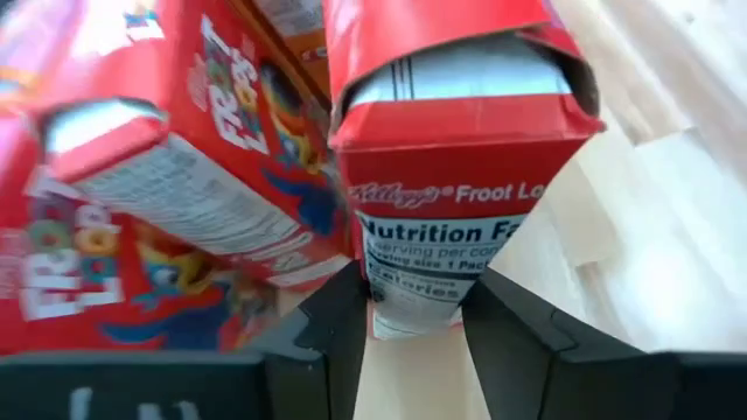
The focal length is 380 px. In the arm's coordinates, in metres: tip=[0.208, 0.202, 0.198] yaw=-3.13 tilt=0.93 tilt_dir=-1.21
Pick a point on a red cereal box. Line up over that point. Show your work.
Red cereal box: pixel (110, 287)
Where the gripper would land: (507, 359)
Gap right in the image: about -0.091 m
Gap up in the image: about -0.001 m
Image right, in the arm's axes = (cos(yaw), sin(yaw)) = (cos(-3.13), sin(-3.13)) = (-1.000, -0.012)
Image up, in the arm's axes = (-sin(yaw), cos(yaw)) = (0.012, -1.000)
Move = gap right * image right + gap up * image up = -0.091 * (-1.000, -0.012) + (-0.001) * (0.012, -1.000) = (0.091, 0.002) m
Target = tip + move = (0.208, 0.202) + (0.091, 0.002) = (0.299, 0.204) m
Length of the move = sqrt(0.091^2 + 0.002^2) = 0.091 m
Lined up to begin with (within 0.02 m)? 0.091 >= 0.02, so no
